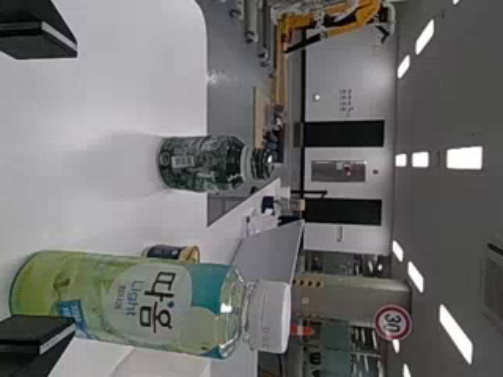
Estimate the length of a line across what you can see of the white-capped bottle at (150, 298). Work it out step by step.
Physical span: about 5.1 cm
Endpoints: (146, 346), (155, 259)
Span in pixels = sqrt((155 - 146)^2 + (346 - 259)^2) = 87 px
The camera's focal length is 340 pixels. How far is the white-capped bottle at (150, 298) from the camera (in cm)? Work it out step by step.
Depth = focal length * physical span / span in pixels = 340 * 5.1 / 87 = 19.9 cm
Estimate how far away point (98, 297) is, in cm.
20.5
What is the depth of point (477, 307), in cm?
396.6
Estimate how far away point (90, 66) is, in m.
0.29
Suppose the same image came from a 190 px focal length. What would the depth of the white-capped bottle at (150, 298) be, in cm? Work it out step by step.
Depth = focal length * physical span / span in pixels = 190 * 5.1 / 87 = 11.1 cm
